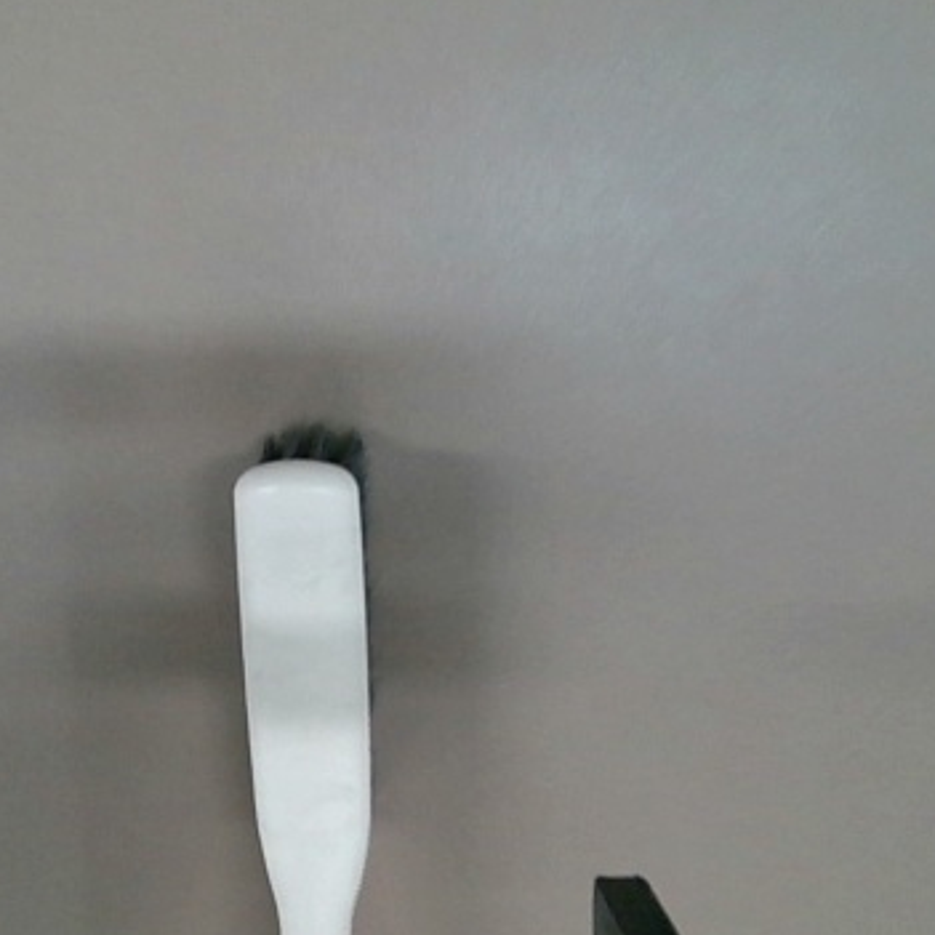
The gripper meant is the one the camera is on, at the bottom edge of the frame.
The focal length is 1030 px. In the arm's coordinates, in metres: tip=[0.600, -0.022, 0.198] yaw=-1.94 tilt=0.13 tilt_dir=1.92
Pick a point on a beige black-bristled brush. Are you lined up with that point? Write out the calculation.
Beige black-bristled brush: at (305, 677)
Going straight down, the gripper lands at: (367, 617)
Error right in the image ≈ -0.018 m
Error up in the image ≈ -0.018 m
Image right, in the arm's axes = (cos(yaw), sin(yaw)) = (cos(-1.94), sin(-1.94)) = (-0.361, -0.933)
Image up, in the arm's axes = (-sin(yaw), cos(yaw)) = (0.933, -0.361)
Move = error right * image right + error up * image up = -0.018 * (-0.361, -0.933) + (-0.018) * (0.933, -0.361) = (-0.010, 0.023) m
Goal = tip + move = (0.600, -0.022) + (-0.010, 0.023) = (0.590, 0.001) m
Length of the move = sqrt((-0.010)^2 + 0.023^2) = 0.025 m
Lined up (within 0.02 m)? 0.025 >= 0.02, so no
